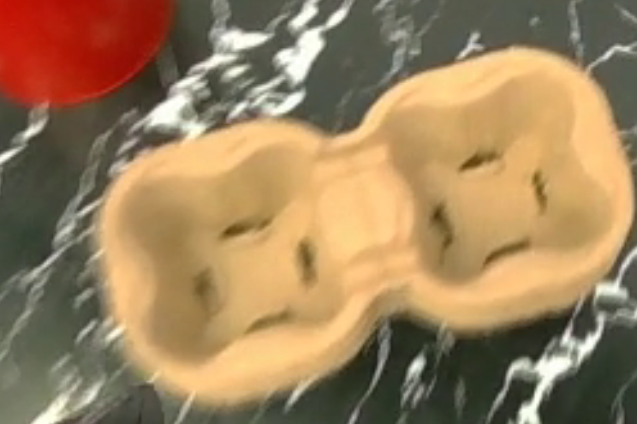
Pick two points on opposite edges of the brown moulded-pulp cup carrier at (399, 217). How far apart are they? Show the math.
Real size ≈ 21.8 cm
Edge pixels: (108, 301), (621, 154)
Apparent size = √((621 − 108)² + (301 − 154)²) = 534 px
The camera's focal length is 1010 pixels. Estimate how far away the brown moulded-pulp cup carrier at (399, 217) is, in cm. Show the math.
Distance from the camera = focal length × real size ÷ apparent size = 1010 × 21.8 ÷ 534 = 41.2 cm
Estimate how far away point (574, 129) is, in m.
0.42
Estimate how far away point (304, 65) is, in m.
0.51
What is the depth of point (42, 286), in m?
0.48
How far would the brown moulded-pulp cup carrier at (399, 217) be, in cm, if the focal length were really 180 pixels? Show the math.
Distance from the camera = focal length × real size ÷ apparent size = 180 × 21.8 ÷ 534 = 7.3 cm
